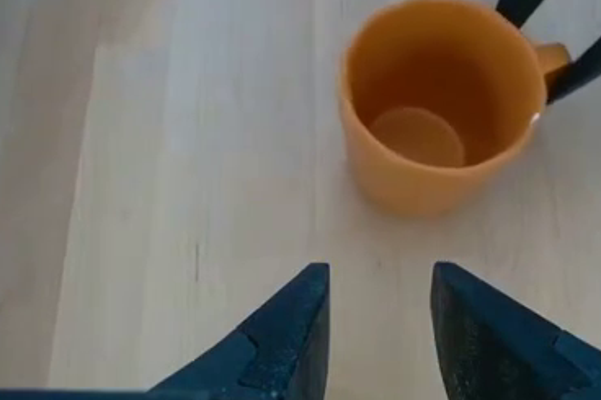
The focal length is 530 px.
- distance, fingertips to the orange-brown mug (centimetres): 20.1
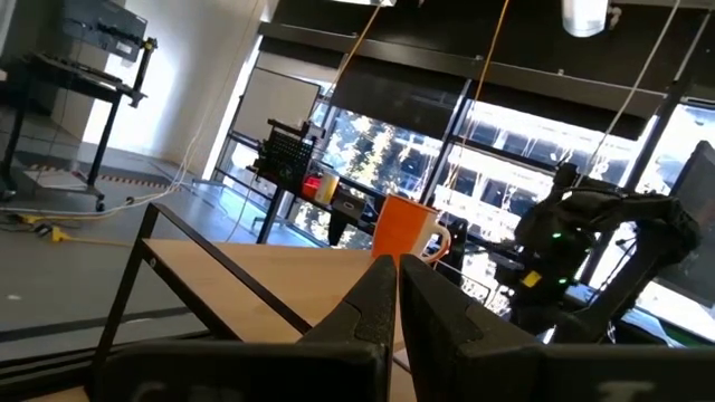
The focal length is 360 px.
- distance, fingertips to the mug at pixel (408,225) (centimetres): 45.0
